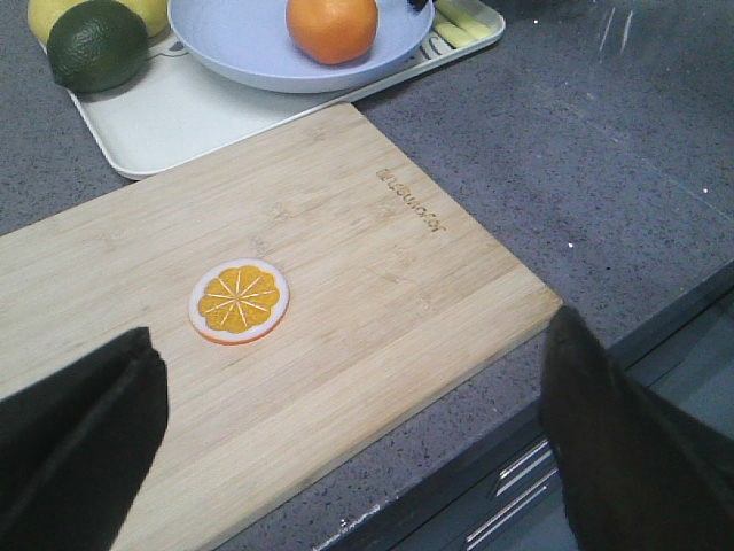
the spot at (x=233, y=526) depth from viewpoint	10.0in
the spot at (x=360, y=309) depth from viewpoint	12.8in
the spot at (x=455, y=280) depth from viewpoint	13.2in
the spot at (x=567, y=425) depth from viewpoint	3.7in
